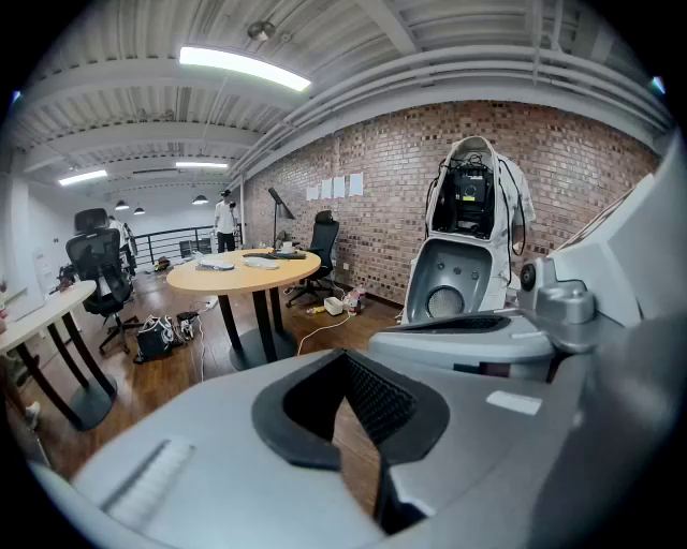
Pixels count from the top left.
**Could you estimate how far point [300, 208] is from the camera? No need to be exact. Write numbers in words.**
Two hundred eighty-one centimetres

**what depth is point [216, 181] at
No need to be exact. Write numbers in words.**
Four hundred seventeen centimetres

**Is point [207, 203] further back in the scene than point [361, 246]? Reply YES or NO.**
YES

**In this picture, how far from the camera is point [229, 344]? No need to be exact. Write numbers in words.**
One hundred twenty-one centimetres

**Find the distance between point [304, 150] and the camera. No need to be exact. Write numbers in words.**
Two hundred forty-five centimetres

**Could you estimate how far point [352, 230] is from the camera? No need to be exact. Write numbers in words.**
Two hundred fifteen centimetres

